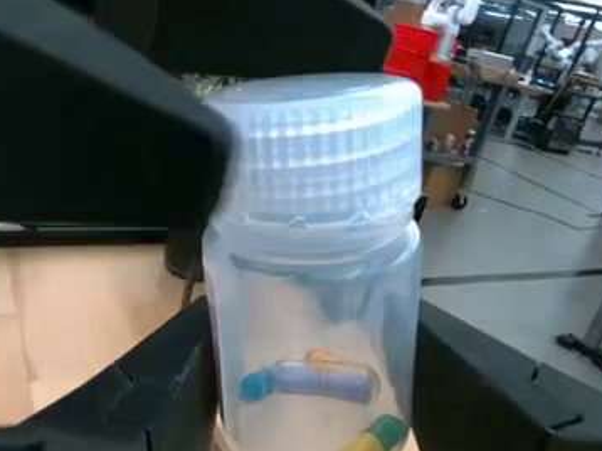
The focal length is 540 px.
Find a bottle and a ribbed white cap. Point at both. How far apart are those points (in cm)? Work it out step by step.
Bottle: pixel (310, 234), depth ≈ 7.4 cm
Ribbed white cap: pixel (325, 167), depth ≈ 7.1 cm
Offset across the image ≈ 0.9 cm
Depth offset = 7.4 - 7.1 = 0.3 cm
Straight-line distance = √(offset across the image² + depth offset²) = √(0.9² + 0.3²) = 0.9 cm
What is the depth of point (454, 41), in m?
3.044
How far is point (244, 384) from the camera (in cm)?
8.6
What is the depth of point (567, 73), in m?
4.800
